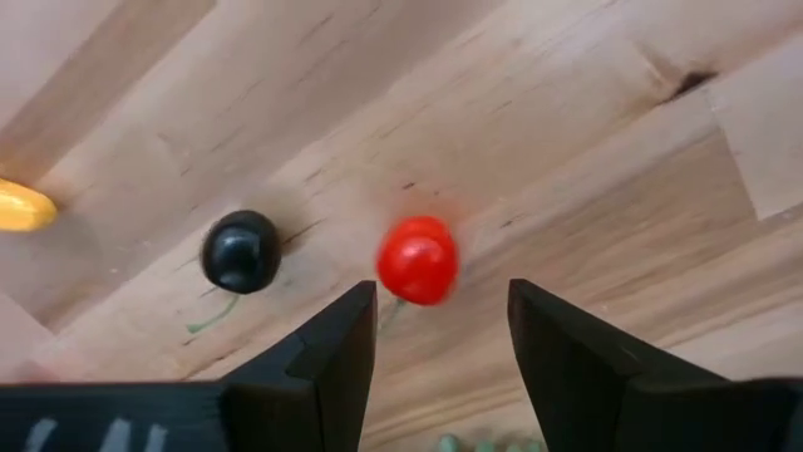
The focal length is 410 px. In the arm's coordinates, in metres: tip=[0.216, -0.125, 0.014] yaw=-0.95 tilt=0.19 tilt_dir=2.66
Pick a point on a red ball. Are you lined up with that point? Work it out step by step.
Red ball: at (418, 261)
Going straight down, the gripper lands at: (451, 274)
Error right in the image ≈ -0.009 m
Error up in the image ≈ 0.004 m
Image right, in the arm's axes = (cos(yaw), sin(yaw)) = (cos(-0.95), sin(-0.95)) = (0.582, -0.813)
Image up, in the arm's axes = (-sin(yaw), cos(yaw)) = (0.813, 0.582)
Move = error right × image right + error up × image up = -0.009 × (0.582, -0.813) + 0.004 × (0.813, 0.582) = (-0.002, 0.010) m
New position = tip + move = (0.216, -0.125) + (-0.002, 0.010) = (0.214, -0.115) m
Length of the move = √((-0.002)² + 0.010²) = 0.010 m
Lined up (within 0.02 m)? 0.010 < 0.02, so yes
